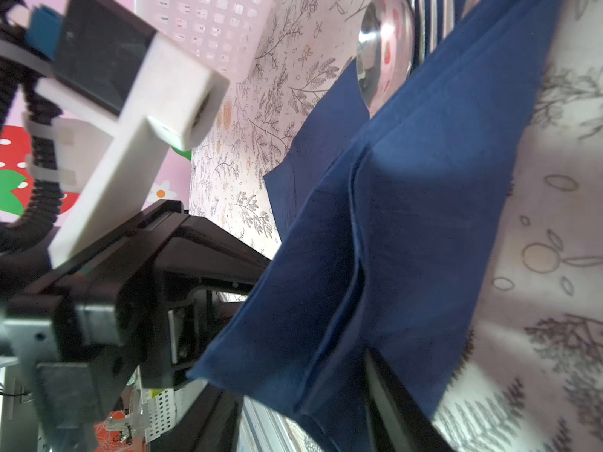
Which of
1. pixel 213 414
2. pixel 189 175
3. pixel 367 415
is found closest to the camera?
pixel 213 414

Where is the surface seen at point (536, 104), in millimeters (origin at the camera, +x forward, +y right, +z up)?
(80, 76, 37)

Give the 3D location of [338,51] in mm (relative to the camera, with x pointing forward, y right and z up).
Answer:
(158, 23, 103)

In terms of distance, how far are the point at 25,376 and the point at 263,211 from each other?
190 mm

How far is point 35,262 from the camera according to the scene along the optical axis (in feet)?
0.339

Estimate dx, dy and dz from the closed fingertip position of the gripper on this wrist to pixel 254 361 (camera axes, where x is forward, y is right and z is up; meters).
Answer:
(-0.019, -0.014, 0.011)

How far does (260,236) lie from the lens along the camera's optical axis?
10.28 inches

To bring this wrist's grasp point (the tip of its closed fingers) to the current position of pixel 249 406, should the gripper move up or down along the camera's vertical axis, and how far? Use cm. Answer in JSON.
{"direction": "down", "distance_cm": 14.0}

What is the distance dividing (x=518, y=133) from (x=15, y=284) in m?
0.187

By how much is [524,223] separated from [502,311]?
30 millimetres

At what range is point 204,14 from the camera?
0.670 feet

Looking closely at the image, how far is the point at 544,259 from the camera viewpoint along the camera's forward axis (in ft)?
0.262

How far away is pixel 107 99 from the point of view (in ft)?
0.274

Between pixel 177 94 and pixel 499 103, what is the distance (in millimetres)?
106

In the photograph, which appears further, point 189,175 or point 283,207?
point 189,175

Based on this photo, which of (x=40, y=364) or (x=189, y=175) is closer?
(x=40, y=364)

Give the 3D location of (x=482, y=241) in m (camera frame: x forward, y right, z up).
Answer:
(0.090, 0.065, -0.005)

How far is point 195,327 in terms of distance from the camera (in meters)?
0.124

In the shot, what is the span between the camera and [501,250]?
0.292 ft

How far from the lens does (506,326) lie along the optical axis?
0.089 metres

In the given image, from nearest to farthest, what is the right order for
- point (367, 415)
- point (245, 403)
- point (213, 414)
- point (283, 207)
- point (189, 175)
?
point (213, 414) → point (367, 415) → point (283, 207) → point (245, 403) → point (189, 175)

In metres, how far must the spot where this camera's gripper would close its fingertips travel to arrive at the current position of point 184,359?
0.061

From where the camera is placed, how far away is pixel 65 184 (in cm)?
10.4

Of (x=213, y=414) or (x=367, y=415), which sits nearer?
(x=213, y=414)

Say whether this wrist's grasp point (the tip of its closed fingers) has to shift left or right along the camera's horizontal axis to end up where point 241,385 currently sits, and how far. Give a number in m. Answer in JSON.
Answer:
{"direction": "left", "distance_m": 0.018}

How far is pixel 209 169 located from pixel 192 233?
33.5 centimetres
